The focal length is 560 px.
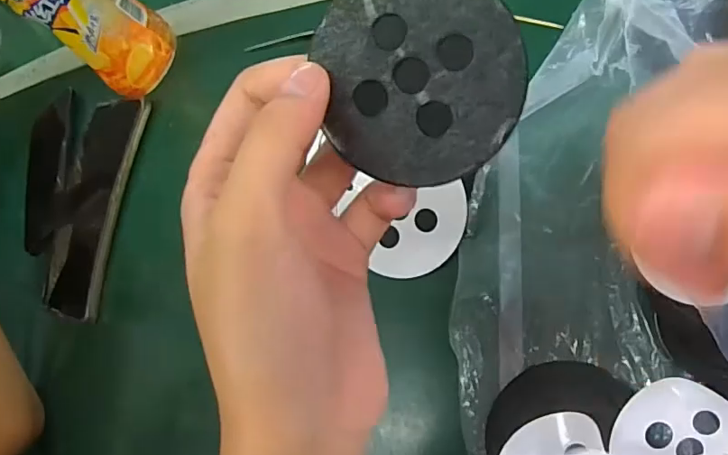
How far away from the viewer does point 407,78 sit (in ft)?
0.49

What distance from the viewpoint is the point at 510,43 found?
0.14 meters

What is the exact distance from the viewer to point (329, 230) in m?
0.19

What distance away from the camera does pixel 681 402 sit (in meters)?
0.18

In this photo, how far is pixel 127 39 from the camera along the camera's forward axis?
372mm

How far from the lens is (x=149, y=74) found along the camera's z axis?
39.8cm

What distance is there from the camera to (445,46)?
0.474ft
